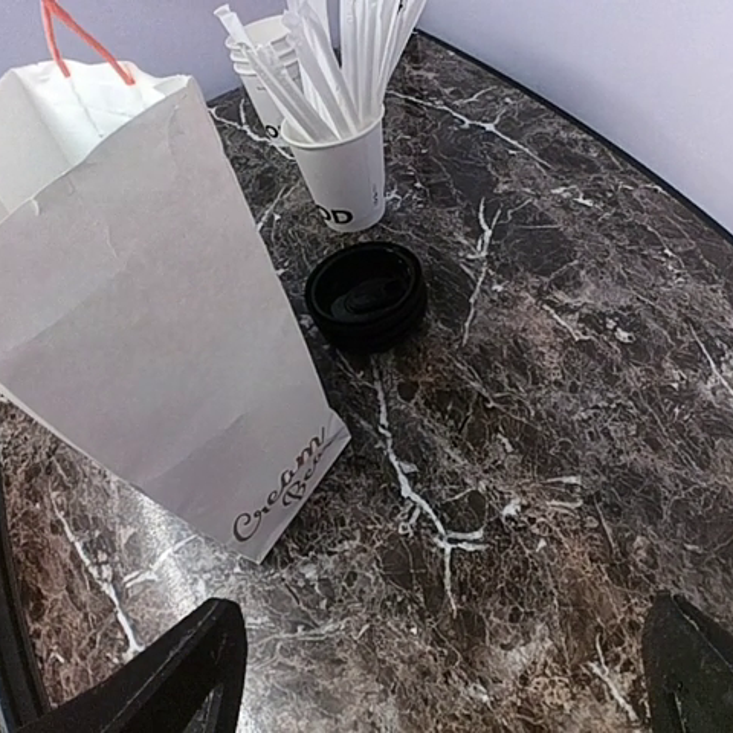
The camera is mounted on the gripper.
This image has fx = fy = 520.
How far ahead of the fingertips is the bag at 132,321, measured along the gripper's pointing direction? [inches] about 3.5 inches
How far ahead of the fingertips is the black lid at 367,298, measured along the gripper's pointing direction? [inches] about 12.5 inches
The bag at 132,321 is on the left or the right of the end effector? left
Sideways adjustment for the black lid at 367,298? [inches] 2.3 inches to the left
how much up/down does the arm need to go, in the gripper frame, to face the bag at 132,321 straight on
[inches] 1.3 inches up
